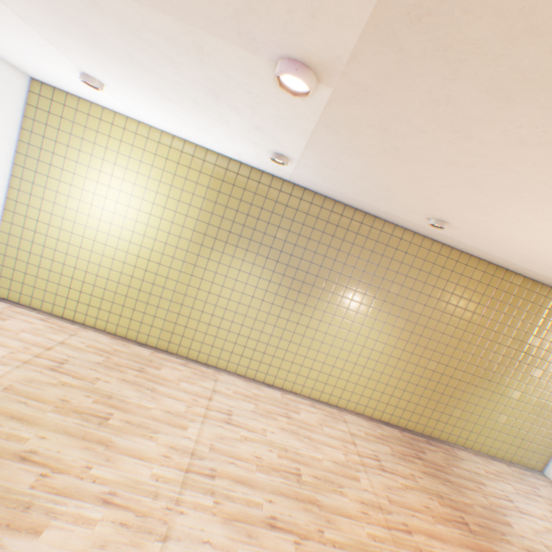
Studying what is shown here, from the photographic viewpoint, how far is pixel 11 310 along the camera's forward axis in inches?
219

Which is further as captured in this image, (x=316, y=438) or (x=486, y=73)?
(x=316, y=438)

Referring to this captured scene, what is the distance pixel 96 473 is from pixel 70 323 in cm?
370

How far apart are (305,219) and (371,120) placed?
12.3 ft

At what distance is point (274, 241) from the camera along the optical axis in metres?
5.88

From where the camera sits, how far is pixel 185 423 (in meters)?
4.46

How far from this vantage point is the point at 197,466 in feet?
12.5

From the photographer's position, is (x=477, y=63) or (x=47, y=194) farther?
(x=47, y=194)

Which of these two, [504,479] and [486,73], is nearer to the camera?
[486,73]

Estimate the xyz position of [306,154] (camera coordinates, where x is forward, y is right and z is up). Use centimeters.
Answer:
(349, 39, 153)

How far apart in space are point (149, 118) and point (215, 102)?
2635mm

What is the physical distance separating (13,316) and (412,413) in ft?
29.5

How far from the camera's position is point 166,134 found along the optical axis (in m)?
5.42

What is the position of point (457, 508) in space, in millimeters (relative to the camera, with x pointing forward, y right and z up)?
(4852, 3191, -4086)

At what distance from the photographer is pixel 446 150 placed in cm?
209

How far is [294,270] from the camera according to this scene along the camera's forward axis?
6.00 metres

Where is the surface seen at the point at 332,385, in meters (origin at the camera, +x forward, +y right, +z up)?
(6.54, 1.34, -2.60)

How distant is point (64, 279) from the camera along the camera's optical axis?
5.86m

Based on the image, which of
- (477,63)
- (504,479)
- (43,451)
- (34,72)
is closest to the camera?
(477,63)

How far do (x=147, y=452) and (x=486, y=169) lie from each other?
4929mm

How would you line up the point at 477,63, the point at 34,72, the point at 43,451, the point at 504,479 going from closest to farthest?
the point at 477,63 → the point at 43,451 → the point at 34,72 → the point at 504,479

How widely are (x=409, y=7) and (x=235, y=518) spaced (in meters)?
4.70

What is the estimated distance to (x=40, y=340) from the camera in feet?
16.6
